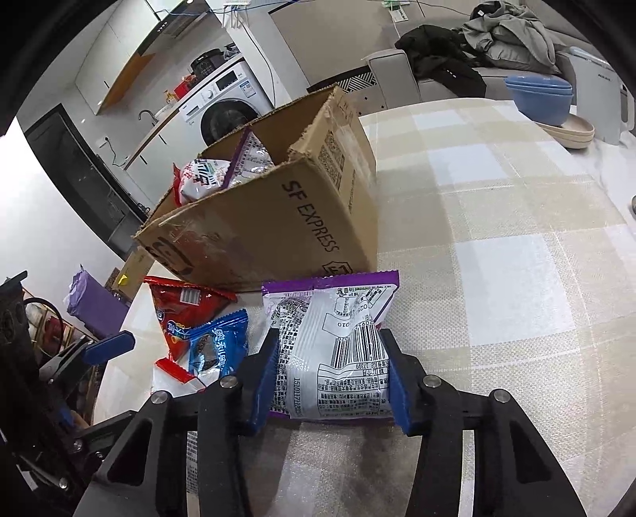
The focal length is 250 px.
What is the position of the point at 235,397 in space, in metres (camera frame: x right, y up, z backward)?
(-0.032, -0.042, -0.071)

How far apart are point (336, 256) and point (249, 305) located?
0.327 feet

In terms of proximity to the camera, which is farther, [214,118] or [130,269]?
[214,118]

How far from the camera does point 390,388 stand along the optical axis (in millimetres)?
88

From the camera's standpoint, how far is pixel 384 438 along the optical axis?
10.6 centimetres

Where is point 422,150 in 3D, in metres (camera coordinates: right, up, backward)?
(0.113, 0.151, -0.253)

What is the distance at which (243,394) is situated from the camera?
0.240 feet

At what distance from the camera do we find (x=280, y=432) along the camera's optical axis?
12.8 centimetres

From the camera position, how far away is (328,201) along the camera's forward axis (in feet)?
0.404

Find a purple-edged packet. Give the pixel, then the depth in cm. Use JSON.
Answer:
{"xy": [338, 350], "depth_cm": 10.9}

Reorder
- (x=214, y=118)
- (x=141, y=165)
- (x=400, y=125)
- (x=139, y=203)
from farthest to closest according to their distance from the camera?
(x=139, y=203), (x=141, y=165), (x=214, y=118), (x=400, y=125)

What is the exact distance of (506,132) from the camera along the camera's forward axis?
0.712 ft

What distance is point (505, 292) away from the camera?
0.403 feet

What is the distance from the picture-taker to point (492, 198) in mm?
168

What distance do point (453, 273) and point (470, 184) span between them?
0.105m

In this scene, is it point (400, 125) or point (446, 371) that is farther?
point (400, 125)

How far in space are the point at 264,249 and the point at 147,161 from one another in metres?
2.658

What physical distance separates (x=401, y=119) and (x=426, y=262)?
0.318 meters
